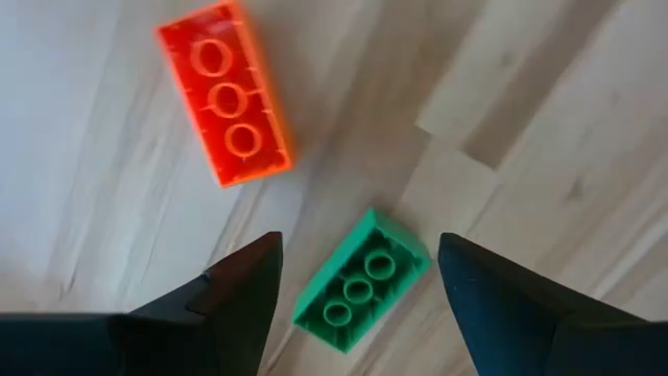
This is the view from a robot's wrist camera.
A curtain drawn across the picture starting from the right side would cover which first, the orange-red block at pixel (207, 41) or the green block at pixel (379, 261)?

the green block

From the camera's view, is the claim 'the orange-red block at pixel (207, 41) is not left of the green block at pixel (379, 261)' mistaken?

yes

